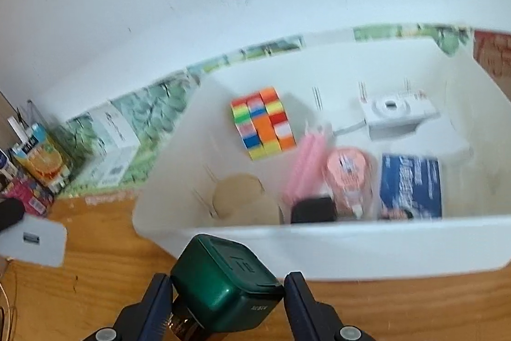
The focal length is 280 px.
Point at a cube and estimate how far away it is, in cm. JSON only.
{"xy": [259, 114], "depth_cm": 28.8}
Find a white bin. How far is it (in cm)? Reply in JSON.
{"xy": [468, 237], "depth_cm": 11.8}
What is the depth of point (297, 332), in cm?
9.3
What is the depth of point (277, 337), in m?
0.20
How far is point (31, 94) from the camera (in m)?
0.42
